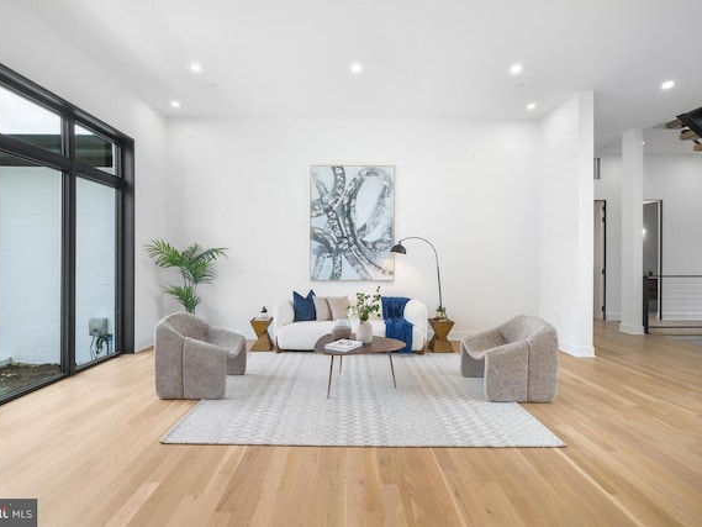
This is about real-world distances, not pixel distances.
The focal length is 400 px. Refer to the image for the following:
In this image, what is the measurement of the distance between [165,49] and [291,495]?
435cm

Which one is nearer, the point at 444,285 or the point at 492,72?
the point at 492,72

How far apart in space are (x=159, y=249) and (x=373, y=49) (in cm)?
394

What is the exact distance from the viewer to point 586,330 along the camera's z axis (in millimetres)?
5240

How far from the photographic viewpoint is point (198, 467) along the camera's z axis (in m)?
2.36

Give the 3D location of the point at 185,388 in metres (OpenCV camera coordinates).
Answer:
(-1.45, 1.09, 3.51)

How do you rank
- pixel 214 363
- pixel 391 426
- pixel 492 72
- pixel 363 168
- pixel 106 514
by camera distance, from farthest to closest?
pixel 363 168 → pixel 492 72 → pixel 214 363 → pixel 391 426 → pixel 106 514

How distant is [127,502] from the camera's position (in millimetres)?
2006

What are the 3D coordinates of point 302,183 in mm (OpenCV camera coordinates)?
(-748, -1246, 6246)

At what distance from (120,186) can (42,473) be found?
12.8 ft

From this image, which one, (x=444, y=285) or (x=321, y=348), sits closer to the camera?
(x=321, y=348)

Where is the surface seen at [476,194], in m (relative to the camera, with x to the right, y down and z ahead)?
(1.97, -1.08, 6.31)

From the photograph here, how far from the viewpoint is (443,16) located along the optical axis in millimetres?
3607

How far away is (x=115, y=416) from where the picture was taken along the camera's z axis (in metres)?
3.14

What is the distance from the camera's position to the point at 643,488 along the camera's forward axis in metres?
2.20

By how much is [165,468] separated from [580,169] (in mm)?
5538

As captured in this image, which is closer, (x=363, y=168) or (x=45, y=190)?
(x=45, y=190)

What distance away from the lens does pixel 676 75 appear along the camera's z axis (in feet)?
15.8

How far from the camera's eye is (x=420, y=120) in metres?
6.28

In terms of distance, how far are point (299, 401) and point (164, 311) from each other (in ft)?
11.8

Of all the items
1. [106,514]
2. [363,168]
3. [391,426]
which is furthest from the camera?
[363,168]

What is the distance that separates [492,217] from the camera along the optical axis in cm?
632

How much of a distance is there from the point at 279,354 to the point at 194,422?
232 cm
